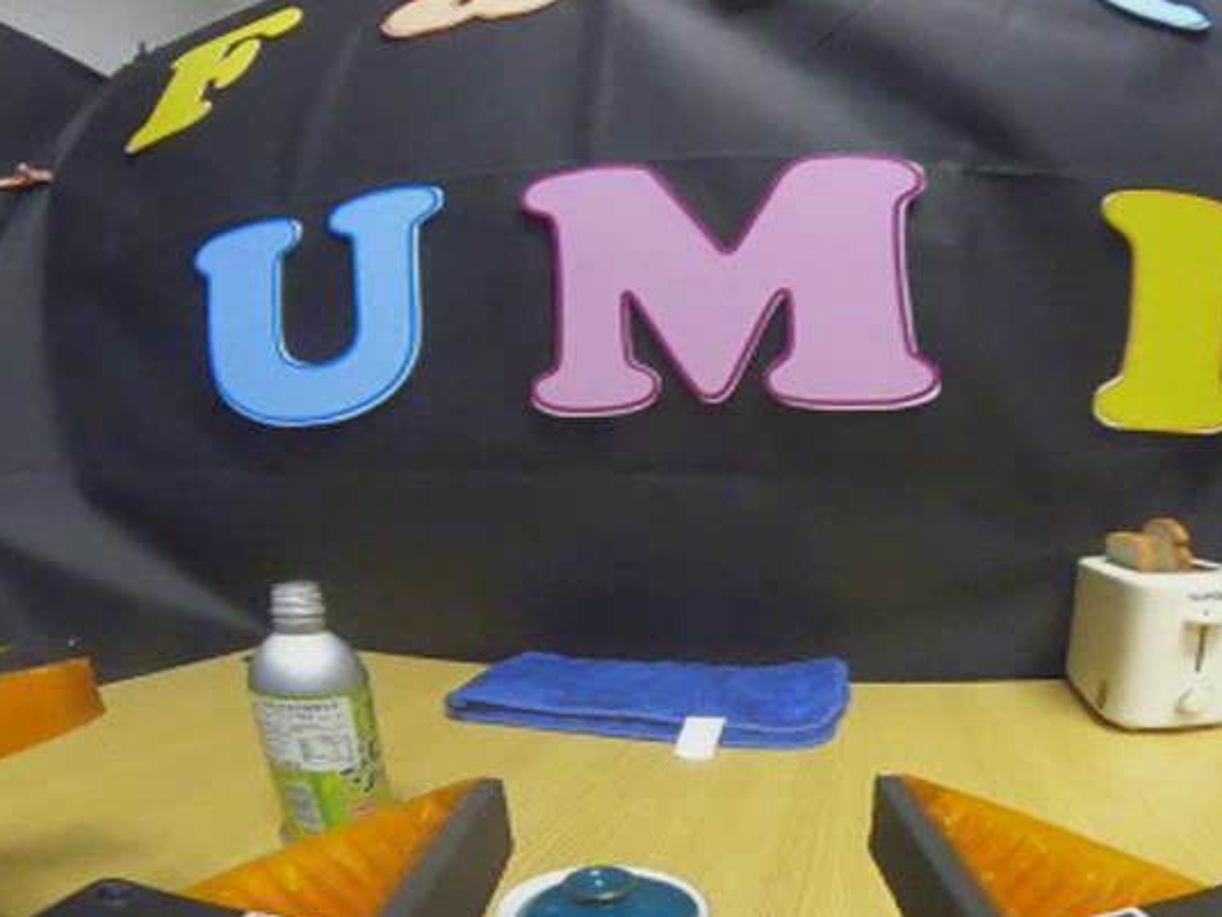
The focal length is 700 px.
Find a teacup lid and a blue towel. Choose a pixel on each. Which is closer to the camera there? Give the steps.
Teacup lid: at (609, 913), depth ≈ 23.9 cm
Blue towel: at (550, 692), depth ≈ 60.5 cm
Comparison: 23.9 < 60.5
Answer: teacup lid
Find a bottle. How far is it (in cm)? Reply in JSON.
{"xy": [306, 669], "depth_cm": 28.7}
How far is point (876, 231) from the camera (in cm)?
50.0
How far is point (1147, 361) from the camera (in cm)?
48.9
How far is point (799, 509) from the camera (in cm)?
60.5
